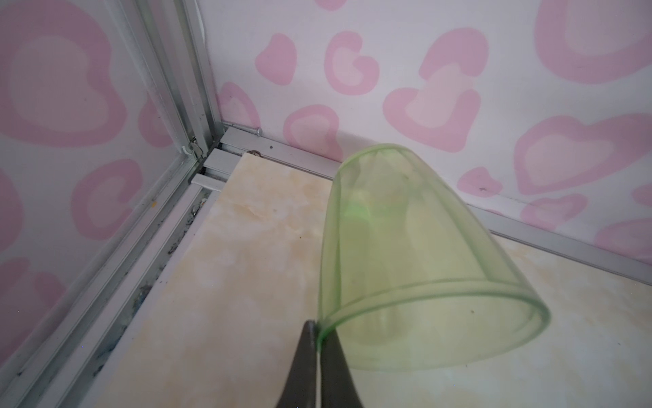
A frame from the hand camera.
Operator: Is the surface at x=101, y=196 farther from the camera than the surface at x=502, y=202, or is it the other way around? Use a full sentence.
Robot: Of the surface at x=101, y=196 and the surface at x=502, y=202, the camera is farther from the surface at x=502, y=202.
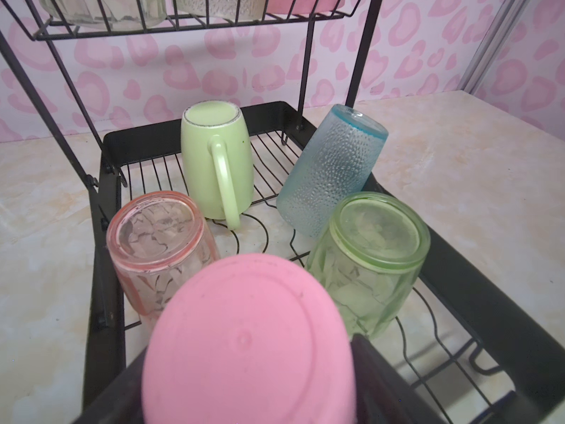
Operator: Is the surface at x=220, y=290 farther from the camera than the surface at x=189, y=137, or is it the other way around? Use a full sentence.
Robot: Of the surface at x=220, y=290 and the surface at x=189, y=137, the camera is farther from the surface at x=189, y=137.
